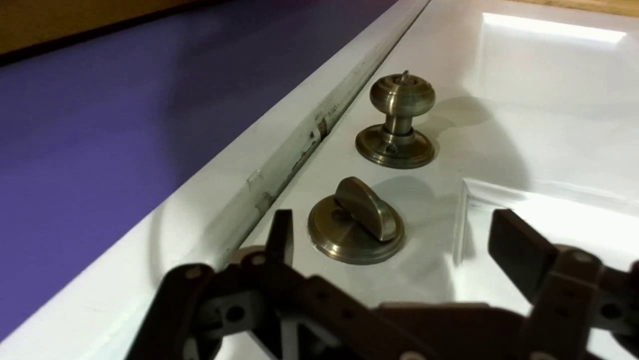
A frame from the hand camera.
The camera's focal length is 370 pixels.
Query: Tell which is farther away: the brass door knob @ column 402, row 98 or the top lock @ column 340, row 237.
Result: brass door knob
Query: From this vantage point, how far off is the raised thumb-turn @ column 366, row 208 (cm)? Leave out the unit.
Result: 22.0
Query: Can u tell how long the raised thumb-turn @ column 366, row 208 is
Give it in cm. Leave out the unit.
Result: 4.9
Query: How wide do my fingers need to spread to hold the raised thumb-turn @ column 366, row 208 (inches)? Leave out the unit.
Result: 0.8
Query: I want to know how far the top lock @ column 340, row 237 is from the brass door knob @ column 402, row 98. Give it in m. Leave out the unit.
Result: 0.126
